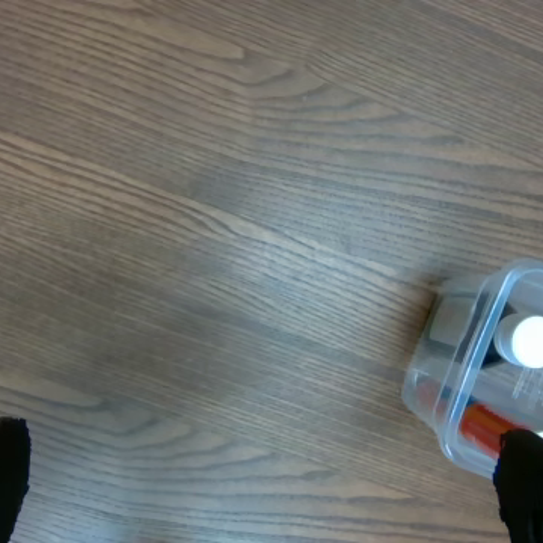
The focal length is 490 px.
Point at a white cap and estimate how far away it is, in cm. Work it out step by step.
Position in the image: (525, 334)
Endpoints: (527, 314), (527, 367)
Size in pixels = 367 − 314 = 53 px
True size ≈ 3.0 cm
Depth = focal length × true size ÷ size in pixels = 490 × 3.0 ÷ 53 = 27.7 cm
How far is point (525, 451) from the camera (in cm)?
8.6
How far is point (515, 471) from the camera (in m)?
0.089
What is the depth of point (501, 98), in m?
0.392
